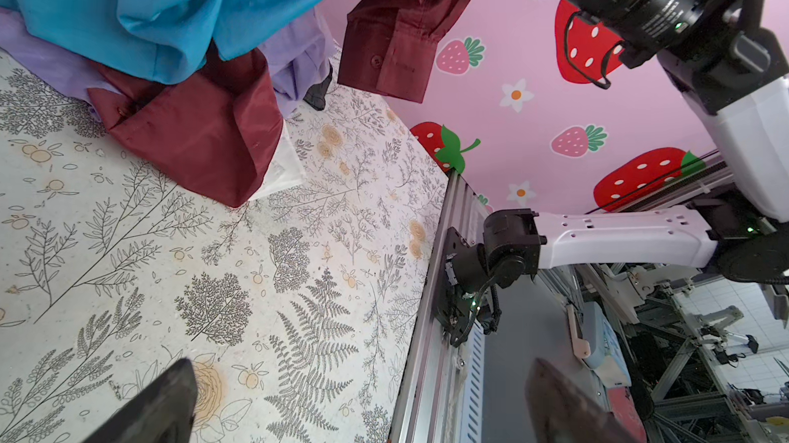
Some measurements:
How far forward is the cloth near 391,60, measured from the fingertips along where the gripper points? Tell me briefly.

About 24.5 cm along the axis.

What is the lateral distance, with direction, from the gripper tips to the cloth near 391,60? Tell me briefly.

Something like 2.6 cm right.

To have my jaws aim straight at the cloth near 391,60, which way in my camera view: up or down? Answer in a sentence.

The answer is up.

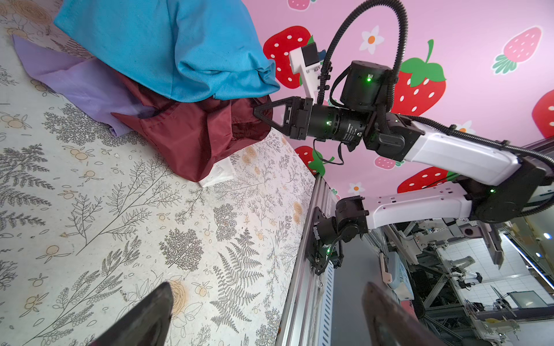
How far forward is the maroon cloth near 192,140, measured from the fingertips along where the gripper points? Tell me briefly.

About 23.1 cm along the axis.

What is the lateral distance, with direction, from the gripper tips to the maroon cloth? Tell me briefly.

Something like 11.6 cm left.

